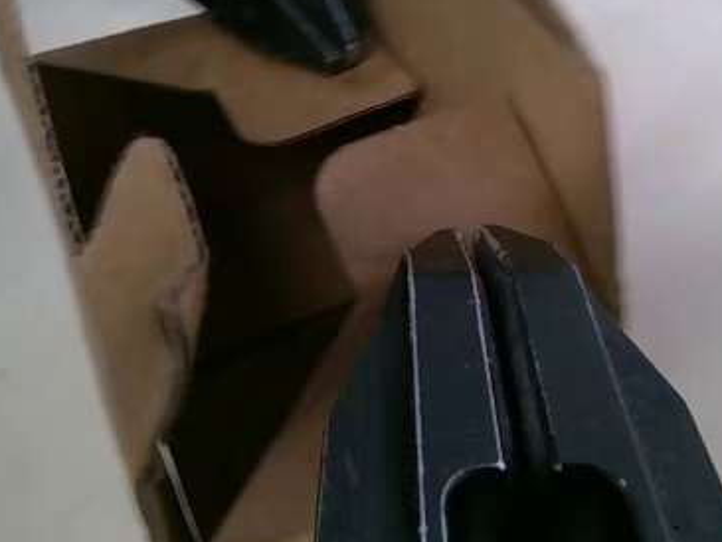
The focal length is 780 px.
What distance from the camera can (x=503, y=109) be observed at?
0.111 m

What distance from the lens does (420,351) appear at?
0.066m

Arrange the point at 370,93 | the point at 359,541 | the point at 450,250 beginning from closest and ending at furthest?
the point at 359,541
the point at 450,250
the point at 370,93

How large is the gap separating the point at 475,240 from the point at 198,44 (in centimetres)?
7.3

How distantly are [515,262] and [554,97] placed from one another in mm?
33

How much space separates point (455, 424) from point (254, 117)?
8.3cm

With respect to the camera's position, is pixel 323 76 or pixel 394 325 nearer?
pixel 394 325

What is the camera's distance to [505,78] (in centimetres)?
11.0

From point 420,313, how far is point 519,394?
1.1 centimetres

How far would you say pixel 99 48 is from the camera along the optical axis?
0.462ft

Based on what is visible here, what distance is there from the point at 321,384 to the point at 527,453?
0.037m

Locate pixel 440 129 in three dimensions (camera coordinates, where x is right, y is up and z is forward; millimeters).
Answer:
(11, 20, 111)

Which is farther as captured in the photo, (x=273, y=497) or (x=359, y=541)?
(x=273, y=497)

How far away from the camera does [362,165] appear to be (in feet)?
0.357

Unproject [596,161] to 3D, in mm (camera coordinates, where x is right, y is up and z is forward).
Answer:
(32, 15, 102)

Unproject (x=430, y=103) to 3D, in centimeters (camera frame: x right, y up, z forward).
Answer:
(1.1, 2.7, 12.6)

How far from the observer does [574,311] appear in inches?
2.81

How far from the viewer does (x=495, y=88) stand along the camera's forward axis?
0.368 feet

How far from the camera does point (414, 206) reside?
0.107 meters

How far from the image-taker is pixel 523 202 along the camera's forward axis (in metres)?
0.108

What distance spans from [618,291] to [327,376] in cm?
4.1

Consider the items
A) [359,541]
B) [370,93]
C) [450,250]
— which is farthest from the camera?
[370,93]
